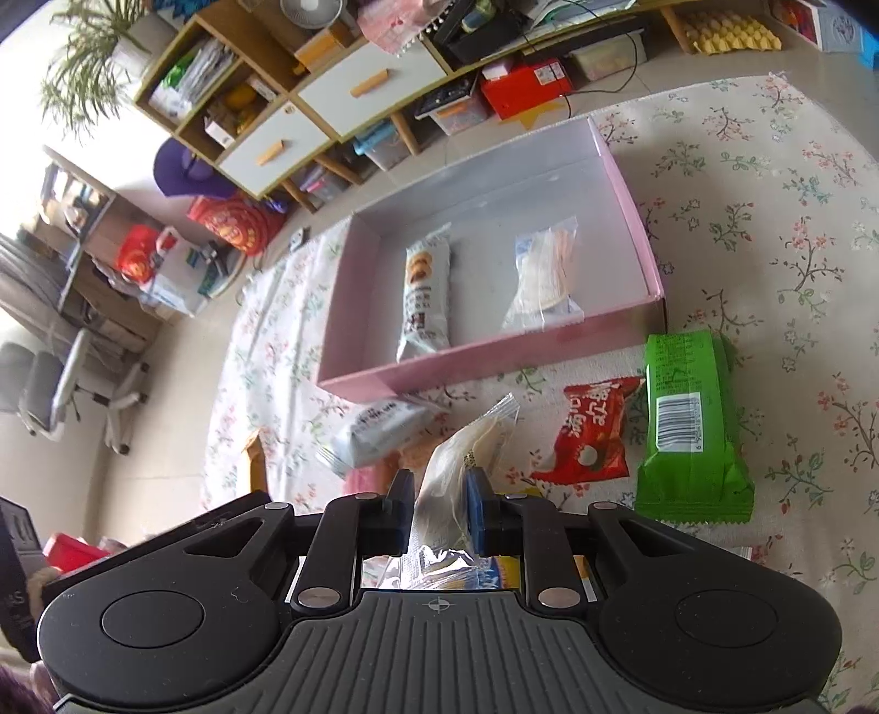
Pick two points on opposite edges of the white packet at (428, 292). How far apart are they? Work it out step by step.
Real size ~ 3.4 cm
Opposite edges: (404, 292), (448, 293)
Apparent size = sqrt((448 - 404)**2 + (293 - 292)**2) = 44 px
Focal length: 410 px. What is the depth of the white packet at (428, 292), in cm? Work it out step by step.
Depth = focal length * real size / apparent size = 410 * 3.4 / 44 = 31.7 cm
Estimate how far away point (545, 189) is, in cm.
32.2
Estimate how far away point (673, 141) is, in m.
0.268
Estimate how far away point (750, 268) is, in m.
0.203
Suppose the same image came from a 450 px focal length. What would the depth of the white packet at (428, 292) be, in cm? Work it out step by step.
Depth = focal length * real size / apparent size = 450 * 3.4 / 44 = 34.8 cm
